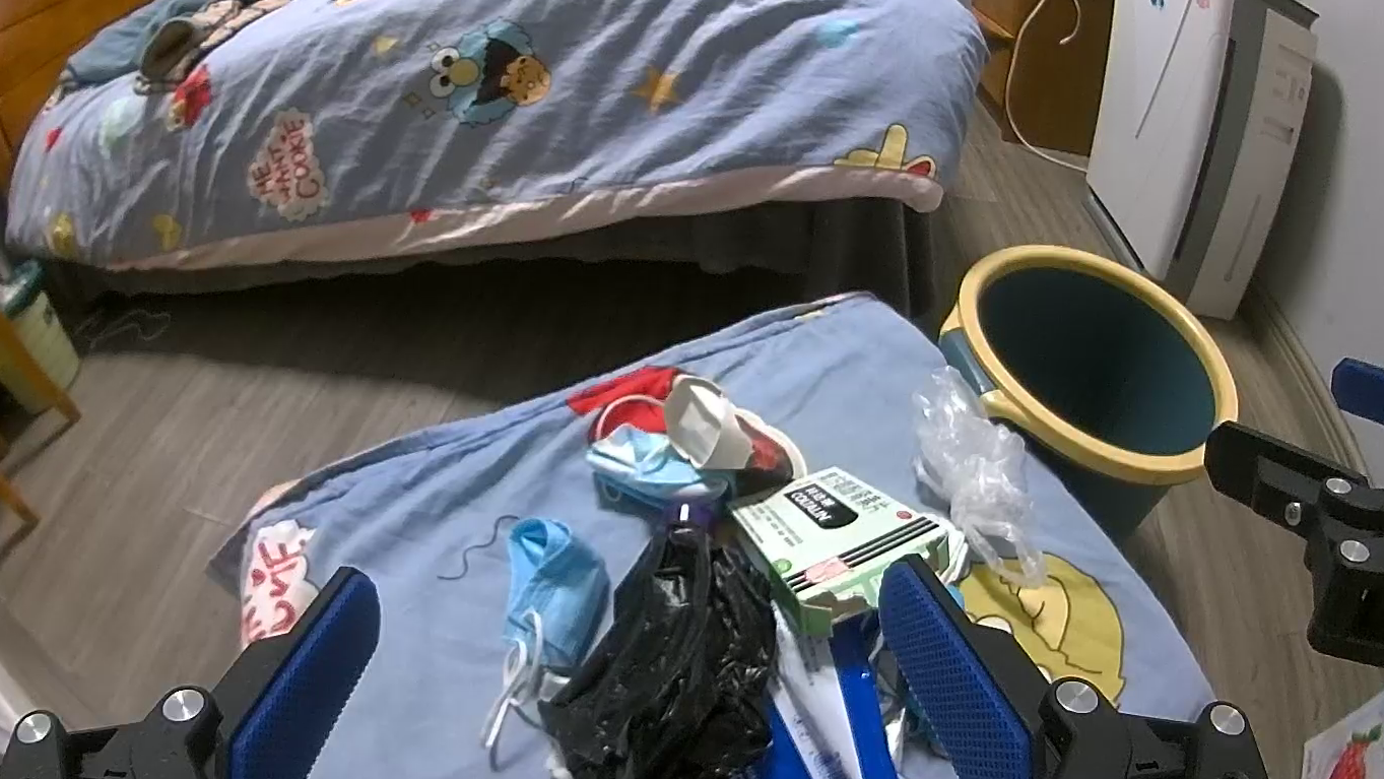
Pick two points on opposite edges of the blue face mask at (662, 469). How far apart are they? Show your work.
Physical span ~ 8.7 cm
Edge pixels: (587, 454), (730, 483)
Span in the image = sqrt((730 - 587)**2 + (483 - 454)**2) = 146 px
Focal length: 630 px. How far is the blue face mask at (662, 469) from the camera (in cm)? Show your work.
Distance from the camera = focal length * physical span / span in the image = 630 * 8.7 / 146 = 37.5 cm
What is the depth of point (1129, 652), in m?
0.246
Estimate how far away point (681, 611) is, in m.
0.235
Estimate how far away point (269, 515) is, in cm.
38.9
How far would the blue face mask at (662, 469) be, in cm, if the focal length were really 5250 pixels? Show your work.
Distance from the camera = focal length * physical span / span in the image = 5250 * 8.7 / 146 = 312.8 cm
